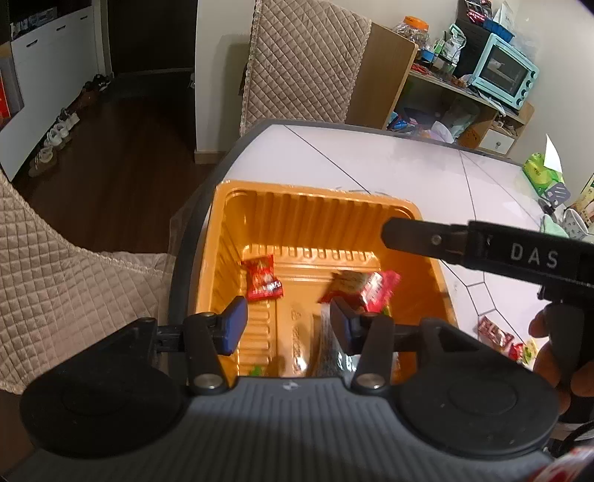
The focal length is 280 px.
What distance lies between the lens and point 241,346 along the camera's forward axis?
0.226 metres

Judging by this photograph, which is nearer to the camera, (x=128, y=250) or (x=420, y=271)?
(x=420, y=271)

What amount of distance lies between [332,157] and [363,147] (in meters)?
0.080

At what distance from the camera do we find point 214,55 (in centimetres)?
99.6

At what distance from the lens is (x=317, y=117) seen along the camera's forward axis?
3.477ft

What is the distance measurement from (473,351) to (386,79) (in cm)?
109.7

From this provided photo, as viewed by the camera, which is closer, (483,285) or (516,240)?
(516,240)

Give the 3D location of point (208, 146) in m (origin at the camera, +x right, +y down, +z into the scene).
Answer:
(-0.435, -0.473, 1.388)

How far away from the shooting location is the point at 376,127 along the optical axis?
101.4cm

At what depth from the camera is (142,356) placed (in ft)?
0.225

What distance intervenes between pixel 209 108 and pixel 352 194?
3.914 feet

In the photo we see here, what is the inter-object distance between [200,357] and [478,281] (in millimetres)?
385

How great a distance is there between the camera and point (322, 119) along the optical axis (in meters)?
1.074

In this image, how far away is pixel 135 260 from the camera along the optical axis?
23.45 inches

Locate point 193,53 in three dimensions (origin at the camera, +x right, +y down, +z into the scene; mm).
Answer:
(-889, -1667, 2039)

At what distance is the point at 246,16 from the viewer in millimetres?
867

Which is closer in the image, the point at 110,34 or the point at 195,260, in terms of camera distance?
the point at 195,260
